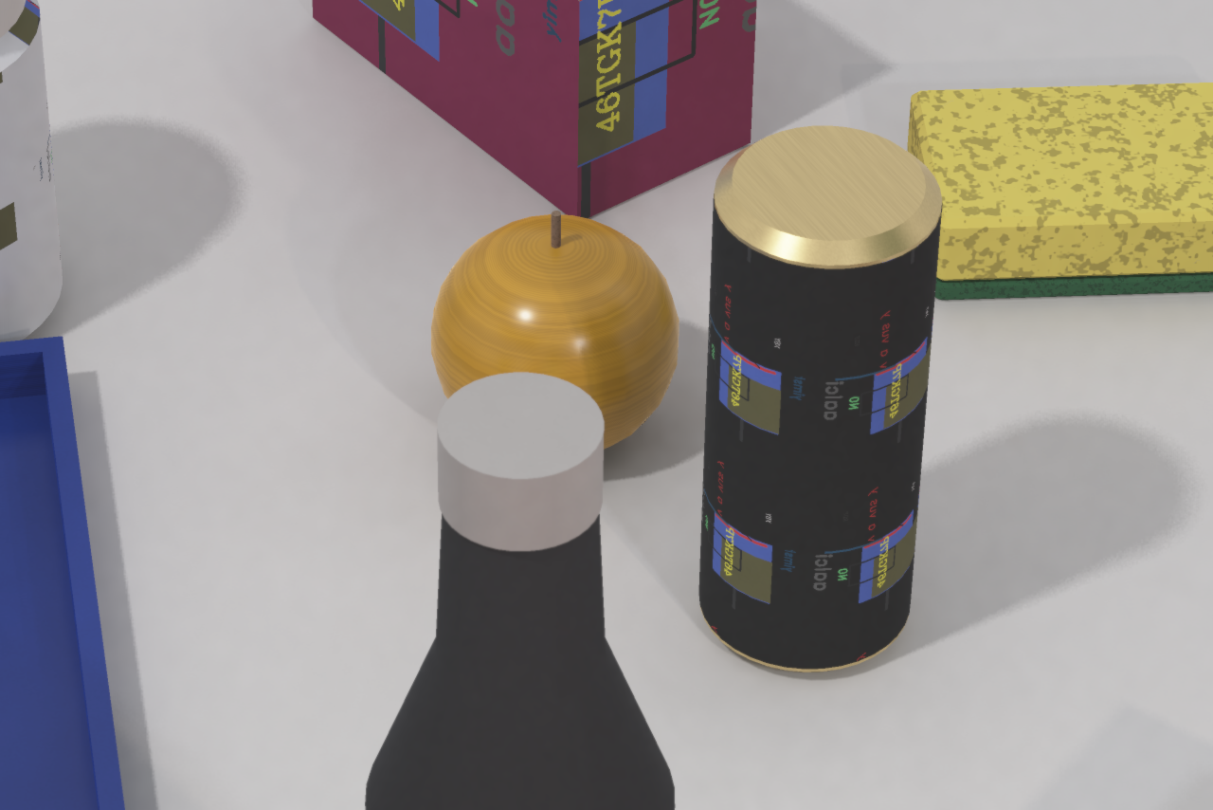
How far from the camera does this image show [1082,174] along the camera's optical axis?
3.824ft

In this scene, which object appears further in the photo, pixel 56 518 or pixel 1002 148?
pixel 1002 148

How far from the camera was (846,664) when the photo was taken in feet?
3.425

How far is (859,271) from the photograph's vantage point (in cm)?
96.5

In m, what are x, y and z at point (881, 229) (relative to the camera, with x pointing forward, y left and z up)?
(0.967, -0.063, 0.040)

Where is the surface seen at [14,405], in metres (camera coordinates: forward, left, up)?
(1.120, 0.157, 0.000)

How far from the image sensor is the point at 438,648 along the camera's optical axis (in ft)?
2.586

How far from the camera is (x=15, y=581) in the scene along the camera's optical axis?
41.98 inches

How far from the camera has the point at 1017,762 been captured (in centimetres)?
102.5

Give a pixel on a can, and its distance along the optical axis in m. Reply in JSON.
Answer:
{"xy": [816, 395], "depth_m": 0.988}

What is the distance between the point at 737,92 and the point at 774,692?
227mm

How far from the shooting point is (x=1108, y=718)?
1.038 meters

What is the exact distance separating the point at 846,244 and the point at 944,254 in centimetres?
19.4

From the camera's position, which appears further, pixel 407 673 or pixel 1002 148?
pixel 1002 148

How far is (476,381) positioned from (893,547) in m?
0.279

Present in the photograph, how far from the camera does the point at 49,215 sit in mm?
1131

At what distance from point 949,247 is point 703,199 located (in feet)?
0.270

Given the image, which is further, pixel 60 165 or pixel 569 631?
pixel 60 165
